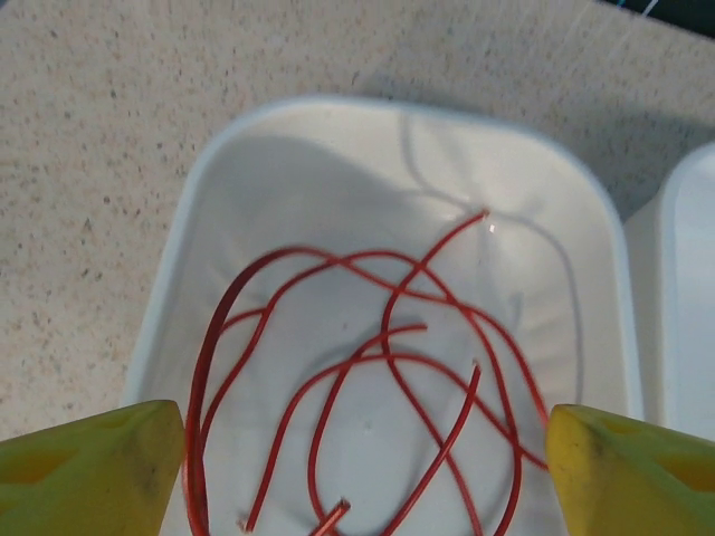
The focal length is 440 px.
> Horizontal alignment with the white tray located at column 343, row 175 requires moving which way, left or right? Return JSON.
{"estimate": "left"}
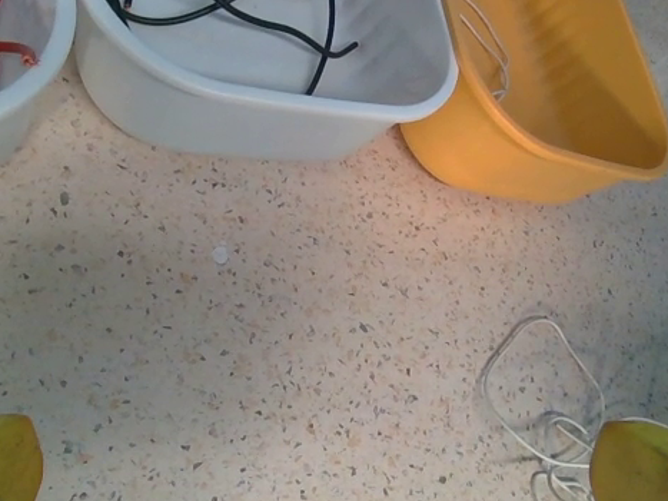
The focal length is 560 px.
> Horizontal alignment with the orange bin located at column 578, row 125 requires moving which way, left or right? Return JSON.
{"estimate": "right"}
